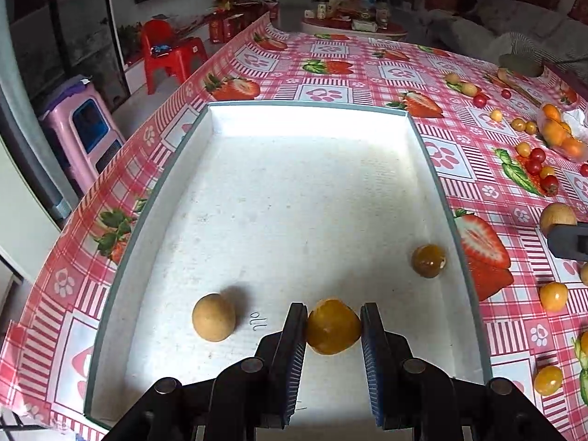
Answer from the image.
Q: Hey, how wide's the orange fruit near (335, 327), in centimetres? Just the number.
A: 2.2
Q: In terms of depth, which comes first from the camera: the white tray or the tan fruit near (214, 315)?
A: tan fruit
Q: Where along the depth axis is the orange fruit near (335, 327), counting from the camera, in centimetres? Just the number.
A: 11.0
